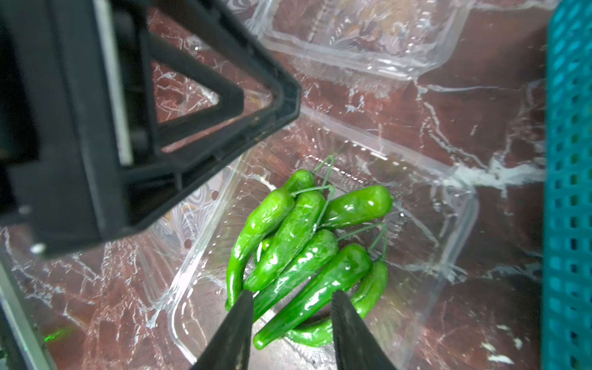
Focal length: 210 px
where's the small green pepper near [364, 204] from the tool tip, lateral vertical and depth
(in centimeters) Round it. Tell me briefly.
Head 5 centimeters right, 1 centimeter up and 7 centimeters forward.

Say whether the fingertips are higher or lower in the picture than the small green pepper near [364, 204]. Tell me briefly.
The fingertips are lower in the picture.

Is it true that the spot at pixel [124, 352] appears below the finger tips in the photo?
Yes.

